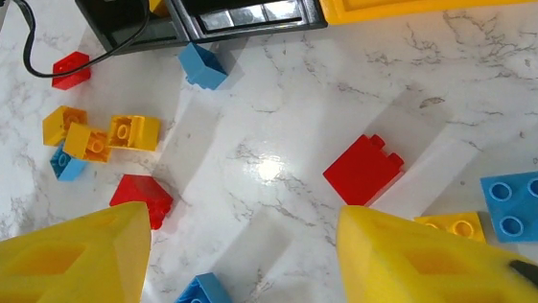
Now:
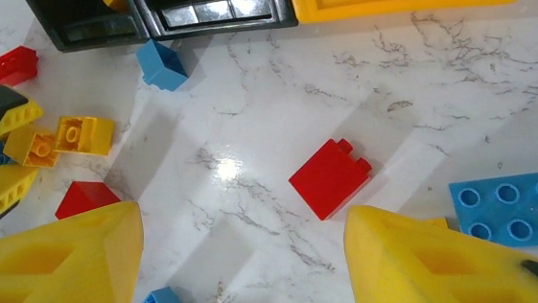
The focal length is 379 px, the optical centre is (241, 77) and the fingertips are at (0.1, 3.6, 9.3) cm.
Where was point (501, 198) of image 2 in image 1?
[533, 193]
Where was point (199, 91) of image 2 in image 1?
[238, 90]
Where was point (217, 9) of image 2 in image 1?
[251, 13]
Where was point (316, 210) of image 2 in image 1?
[350, 203]
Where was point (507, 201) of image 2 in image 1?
out of view
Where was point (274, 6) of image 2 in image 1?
[304, 9]
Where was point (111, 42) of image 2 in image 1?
[155, 45]
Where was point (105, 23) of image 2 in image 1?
[149, 28]
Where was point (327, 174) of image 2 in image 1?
[359, 169]
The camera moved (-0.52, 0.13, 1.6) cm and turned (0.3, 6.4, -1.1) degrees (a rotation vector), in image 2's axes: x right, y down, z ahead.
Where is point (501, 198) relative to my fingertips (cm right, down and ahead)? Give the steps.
Same point in image 1: (533, 193)
Lens distortion: small
Without the rotation = (533, 193) rotated by (-0.3, -6.4, 1.1) degrees = (469, 191)
Shift in x = 469 - 501 = -32 px
Pixels from centre = 469 - 241 = 228 px
Depth = (focal length * move right - pixels from centre * move ahead) / shift = (379 * (-0.52) - 228 * 1.6) / (-32) = (-197.08 - 364.8) / (-32) = -561.88 / (-32) = 17.6 cm
Right of the camera = (x - centre x) * depth / focal length = (501 - 241) * 17.6 / 379 = 12.1 cm
Down from the camera = (y - centre y) * depth / focal length = (198 - 77) * 17.6 / 379 = 5.6 cm
Offset = (right, down, depth) - fingertips = (12.1, 5.6, 17.6) - (0.1, 3.6, 9.3) = (12.0, 2.0, 8.3) cm
Between the fingers? no
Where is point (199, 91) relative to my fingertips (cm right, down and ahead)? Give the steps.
Same point in image 1: (238, 90)
Lens distortion: small
Without the rotation = (238, 90) rotated by (-0.3, -6.4, 1.1) degrees = (195, 92)
Shift in x = 195 - 199 = -4 px, too small to triangulate
Depth by eye ~ 30.5 cm
Right of the camera = (x - centre x) * depth / focal length = (199 - 241) * 30.5 / 379 = -3.4 cm
Down from the camera = (y - centre y) * depth / focal length = (91 - 77) * 30.5 / 379 = 1.1 cm
Offset = (right, down, depth) - fingertips = (-3.4, 1.1, 30.5) - (0.1, 3.6, 9.3) = (-3.5, -2.5, 21.2) cm
Between the fingers? no
